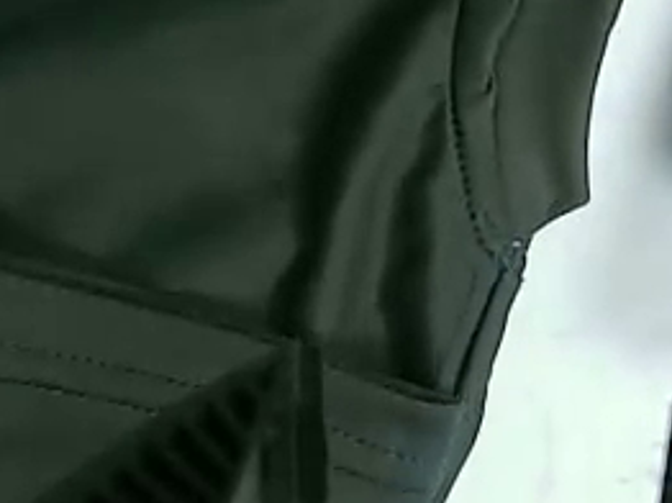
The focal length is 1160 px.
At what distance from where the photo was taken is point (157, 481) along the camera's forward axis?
11.0 centimetres

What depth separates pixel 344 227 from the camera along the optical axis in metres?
0.23

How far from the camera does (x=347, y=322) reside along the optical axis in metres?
0.23

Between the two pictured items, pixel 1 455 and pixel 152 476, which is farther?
pixel 1 455

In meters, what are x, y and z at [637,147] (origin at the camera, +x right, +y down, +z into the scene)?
(0.061, -0.021, 0.234)

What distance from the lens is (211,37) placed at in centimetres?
22.2

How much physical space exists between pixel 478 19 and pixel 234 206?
2.34 inches

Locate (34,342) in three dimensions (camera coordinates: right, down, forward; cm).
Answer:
(-5.7, 1.7, 22.3)

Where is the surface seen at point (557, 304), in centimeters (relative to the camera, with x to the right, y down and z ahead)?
(4.5, 1.1, 23.6)

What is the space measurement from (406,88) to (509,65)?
2.1 cm

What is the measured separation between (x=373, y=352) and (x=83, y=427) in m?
0.06

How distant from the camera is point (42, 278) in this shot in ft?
0.73

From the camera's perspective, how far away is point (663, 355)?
23.9cm

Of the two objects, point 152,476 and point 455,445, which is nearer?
point 152,476

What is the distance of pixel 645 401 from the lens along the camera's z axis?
0.24 meters

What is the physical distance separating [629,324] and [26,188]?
0.12 m

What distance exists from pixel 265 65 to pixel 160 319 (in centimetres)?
5.3

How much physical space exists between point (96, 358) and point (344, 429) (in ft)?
0.16

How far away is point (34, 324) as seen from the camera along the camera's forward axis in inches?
8.77

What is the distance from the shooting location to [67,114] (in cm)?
22.1
